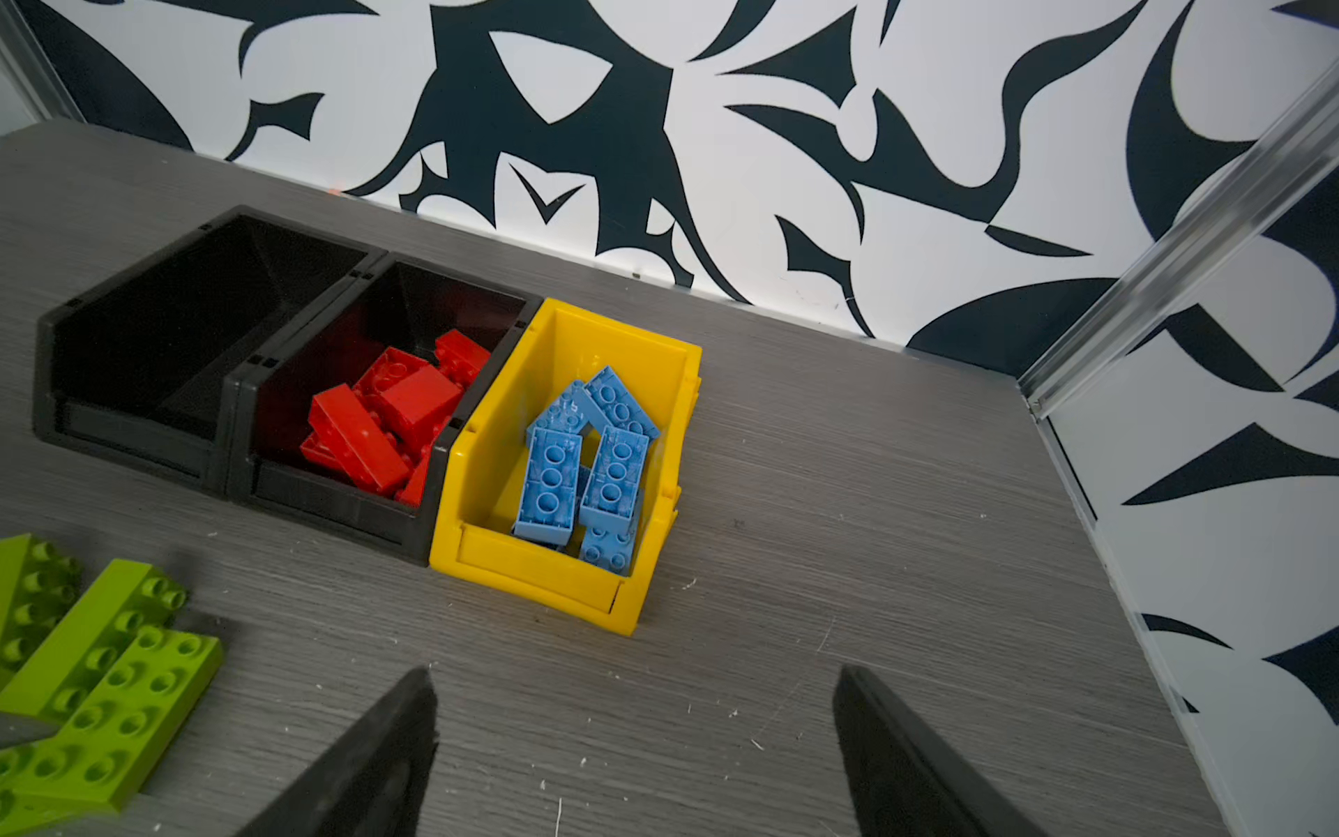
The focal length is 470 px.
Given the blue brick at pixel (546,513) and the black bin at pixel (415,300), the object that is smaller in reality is the blue brick.
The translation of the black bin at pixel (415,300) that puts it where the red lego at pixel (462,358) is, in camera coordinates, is 3.9 cm right, 4.3 cm down and 0.7 cm back.
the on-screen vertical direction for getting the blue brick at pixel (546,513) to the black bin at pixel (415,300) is up
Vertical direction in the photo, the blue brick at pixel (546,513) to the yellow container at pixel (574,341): up.
